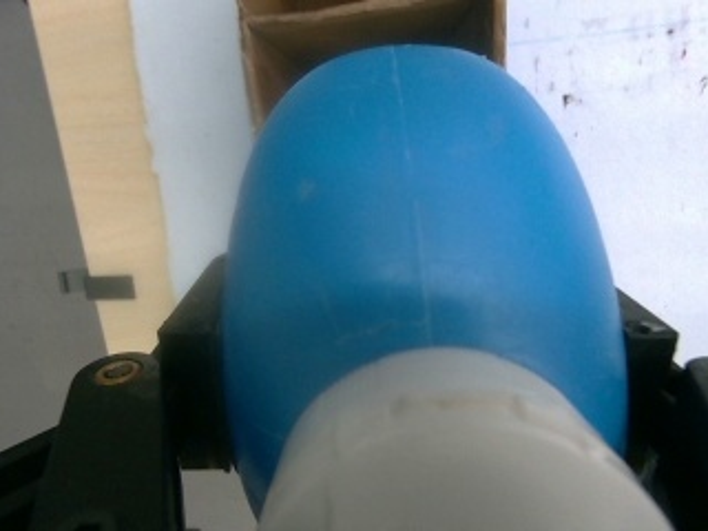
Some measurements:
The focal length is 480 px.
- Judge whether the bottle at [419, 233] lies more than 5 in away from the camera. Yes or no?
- no
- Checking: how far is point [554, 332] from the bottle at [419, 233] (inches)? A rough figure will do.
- around 1 in
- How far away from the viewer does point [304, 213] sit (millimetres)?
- around 74 mm
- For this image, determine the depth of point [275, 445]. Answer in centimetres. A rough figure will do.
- around 7 cm
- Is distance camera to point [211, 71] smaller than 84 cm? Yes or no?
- yes
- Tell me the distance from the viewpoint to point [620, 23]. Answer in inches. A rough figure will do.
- around 13 in
